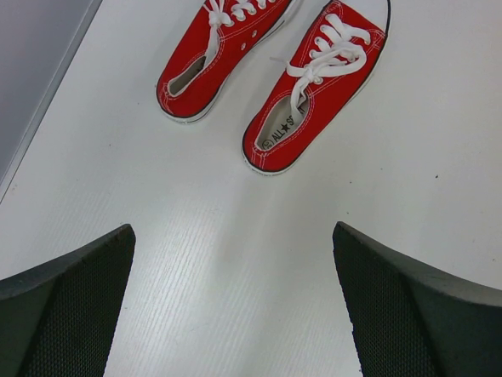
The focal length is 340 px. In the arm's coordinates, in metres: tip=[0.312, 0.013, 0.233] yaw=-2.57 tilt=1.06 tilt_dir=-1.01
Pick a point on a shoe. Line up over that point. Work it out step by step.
Shoe: at (226, 27)
Spot straight below the gripper: (230, 240)
Offset right in the image ≈ -0.002 m
Offset up in the image ≈ 0.209 m
Image right, in the arm's axes = (cos(yaw), sin(yaw)) = (cos(-2.57), sin(-2.57)) = (-0.841, -0.541)
Image up, in the arm's axes = (-sin(yaw), cos(yaw)) = (0.541, -0.841)
Move = offset right × image right + offset up × image up = -0.002 × (-0.841, -0.541) + 0.209 × (0.541, -0.841) = (0.115, -0.175) m
New position = tip + move = (0.312, 0.013) + (0.115, -0.175) = (0.427, -0.162) m
Distance to move = √(0.115² + (-0.175)²) = 0.209 m
Lined up before the move (within 0.02 m)? 0.209 ≥ 0.02, so no
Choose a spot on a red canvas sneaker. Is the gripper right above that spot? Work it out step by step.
Red canvas sneaker: at (334, 59)
Spot straight below the gripper: (230, 240)
Offset right in the image ≈ 0.109 m
Offset up in the image ≈ 0.180 m
Image right, in the arm's axes = (cos(yaw), sin(yaw)) = (cos(-2.57), sin(-2.57)) = (-0.841, -0.541)
Image up, in the arm's axes = (-sin(yaw), cos(yaw)) = (0.541, -0.841)
Move = offset right × image right + offset up × image up = 0.109 × (-0.841, -0.541) + 0.180 × (0.541, -0.841) = (0.006, -0.210) m
New position = tip + move = (0.312, 0.013) + (0.006, -0.210) = (0.318, -0.197) m
Distance to move = √(0.006² + (-0.210)²) = 0.210 m
Lined up (within 0.02 m)? 0.210 ≥ 0.02, so no
